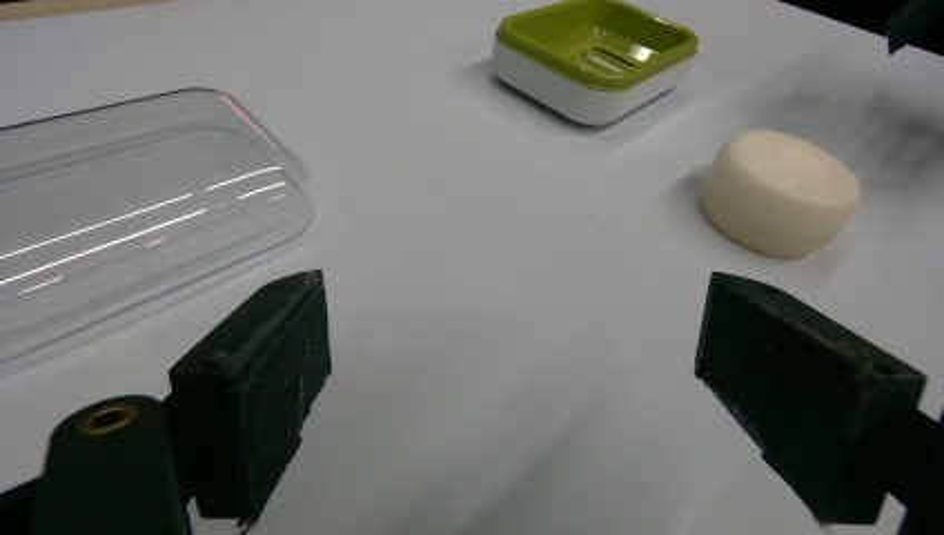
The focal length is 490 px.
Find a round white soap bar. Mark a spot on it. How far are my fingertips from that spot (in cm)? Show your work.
Where the fingertips would meet: at (513, 299), depth ~ 11.4 cm
Round white soap bar: at (782, 192), depth ~ 21.6 cm
Ahead = object depth - fingertip depth = 21.6 - 11.4 = 10.2 cm
Right of the fingertips ~ 13.0 cm
Down from the fingertips ~ -4.1 cm
Straight-line distance = sqrt(ahead**2 + right**2 + down**2) = sqrt(10.2**2 + 13.0**2 + (-4.1)**2) = 17.0 cm
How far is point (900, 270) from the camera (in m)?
0.248
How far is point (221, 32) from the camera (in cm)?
31.4
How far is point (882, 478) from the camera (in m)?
0.068
